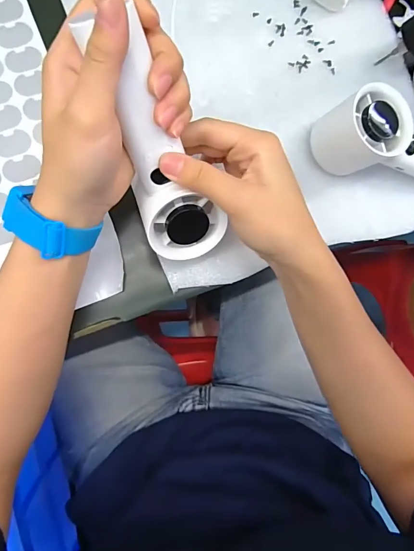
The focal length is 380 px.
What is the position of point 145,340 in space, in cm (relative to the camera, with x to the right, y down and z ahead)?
(-8.9, 9.2, 55.4)

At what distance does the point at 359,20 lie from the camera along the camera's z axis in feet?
1.115

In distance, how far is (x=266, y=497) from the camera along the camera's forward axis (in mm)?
312

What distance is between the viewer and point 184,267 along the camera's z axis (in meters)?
0.312

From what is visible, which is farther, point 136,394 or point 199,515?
point 136,394

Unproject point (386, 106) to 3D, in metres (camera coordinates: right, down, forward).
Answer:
(0.137, -0.130, 0.282)

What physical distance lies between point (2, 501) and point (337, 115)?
38.3 centimetres

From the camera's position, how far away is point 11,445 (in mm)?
263

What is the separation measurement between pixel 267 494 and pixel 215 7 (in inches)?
16.41

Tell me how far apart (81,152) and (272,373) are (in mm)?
383

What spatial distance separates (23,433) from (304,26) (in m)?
0.408

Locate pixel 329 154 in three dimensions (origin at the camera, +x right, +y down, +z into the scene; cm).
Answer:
(10.5, -10.5, 32.0)

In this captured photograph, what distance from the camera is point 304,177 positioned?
1.075ft

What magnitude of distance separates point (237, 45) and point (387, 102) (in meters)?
0.140

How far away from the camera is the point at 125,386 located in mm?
476

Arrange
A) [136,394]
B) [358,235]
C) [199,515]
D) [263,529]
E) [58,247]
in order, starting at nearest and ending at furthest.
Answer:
[58,247]
[263,529]
[199,515]
[358,235]
[136,394]

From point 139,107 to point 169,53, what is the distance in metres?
0.032

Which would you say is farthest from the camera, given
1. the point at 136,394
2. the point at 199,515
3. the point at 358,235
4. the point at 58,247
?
the point at 136,394

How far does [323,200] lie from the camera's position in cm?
32.9

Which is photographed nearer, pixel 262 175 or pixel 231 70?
pixel 262 175

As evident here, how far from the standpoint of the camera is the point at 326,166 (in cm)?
32.3

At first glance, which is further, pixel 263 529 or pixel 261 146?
pixel 263 529

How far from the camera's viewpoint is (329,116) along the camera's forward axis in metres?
0.312
